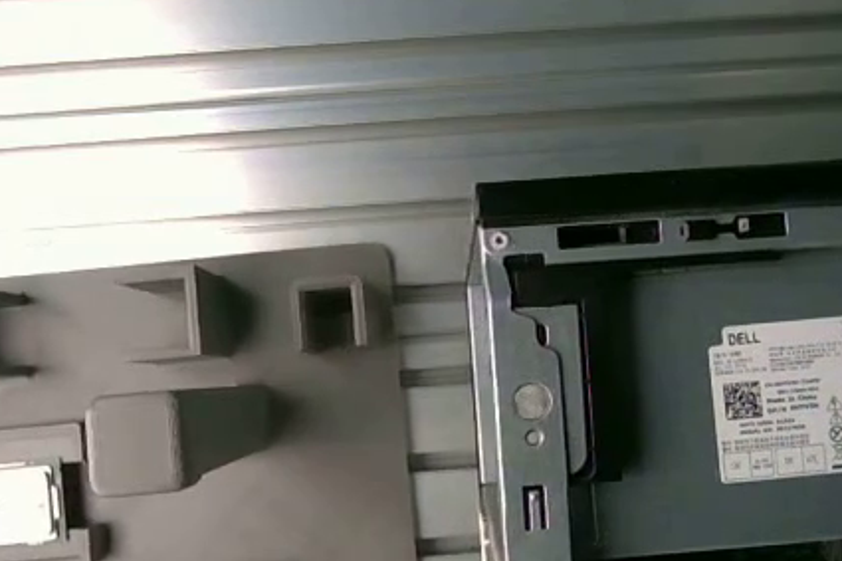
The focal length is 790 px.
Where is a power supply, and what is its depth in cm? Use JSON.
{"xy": [823, 423], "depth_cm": 21.3}
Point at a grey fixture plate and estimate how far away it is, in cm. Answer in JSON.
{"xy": [310, 445], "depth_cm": 36.2}
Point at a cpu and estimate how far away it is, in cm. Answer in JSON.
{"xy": [22, 504], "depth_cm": 34.8}
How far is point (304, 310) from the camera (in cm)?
32.9
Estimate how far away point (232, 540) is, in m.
0.360
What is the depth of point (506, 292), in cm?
20.0
